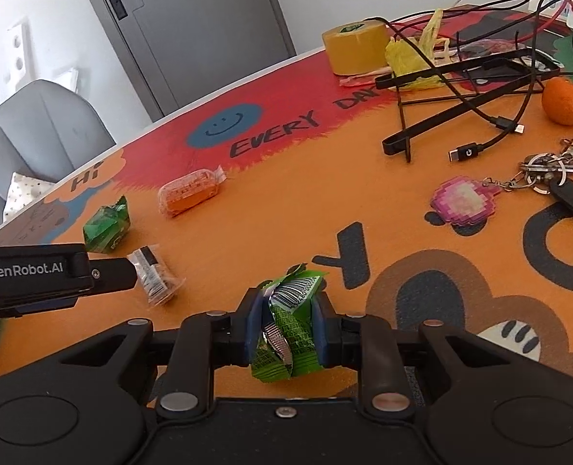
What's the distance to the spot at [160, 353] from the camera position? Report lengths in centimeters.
about 9.0 centimeters
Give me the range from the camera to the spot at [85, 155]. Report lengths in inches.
about 33.4 inches
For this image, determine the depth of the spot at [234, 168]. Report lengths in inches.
about 12.8 inches
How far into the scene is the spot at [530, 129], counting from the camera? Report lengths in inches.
about 9.2 inches
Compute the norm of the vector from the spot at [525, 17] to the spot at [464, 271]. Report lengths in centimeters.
about 49.9 centimeters
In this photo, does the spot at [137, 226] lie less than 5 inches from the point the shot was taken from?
no
